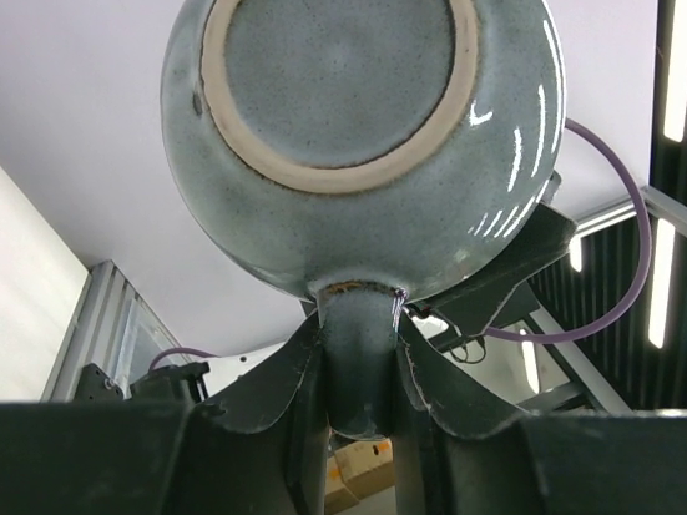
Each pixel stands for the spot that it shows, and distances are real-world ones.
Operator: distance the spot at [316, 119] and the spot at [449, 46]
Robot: 3.0 centimeters.
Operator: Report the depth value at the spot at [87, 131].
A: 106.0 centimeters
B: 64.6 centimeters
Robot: B: 64.6 centimeters
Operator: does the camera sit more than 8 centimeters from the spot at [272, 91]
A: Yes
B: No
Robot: A: Yes
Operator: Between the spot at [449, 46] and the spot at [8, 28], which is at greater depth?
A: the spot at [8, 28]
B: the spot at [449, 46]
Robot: A: the spot at [8, 28]
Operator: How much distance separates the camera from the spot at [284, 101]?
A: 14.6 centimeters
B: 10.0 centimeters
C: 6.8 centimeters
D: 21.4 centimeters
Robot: B: 10.0 centimeters
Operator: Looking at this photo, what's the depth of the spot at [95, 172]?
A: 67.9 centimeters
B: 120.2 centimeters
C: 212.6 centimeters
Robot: A: 67.9 centimeters
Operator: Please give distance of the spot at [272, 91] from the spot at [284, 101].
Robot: 0.3 centimeters.
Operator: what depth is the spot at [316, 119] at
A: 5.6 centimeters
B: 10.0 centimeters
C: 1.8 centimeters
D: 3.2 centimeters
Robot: B: 10.0 centimeters
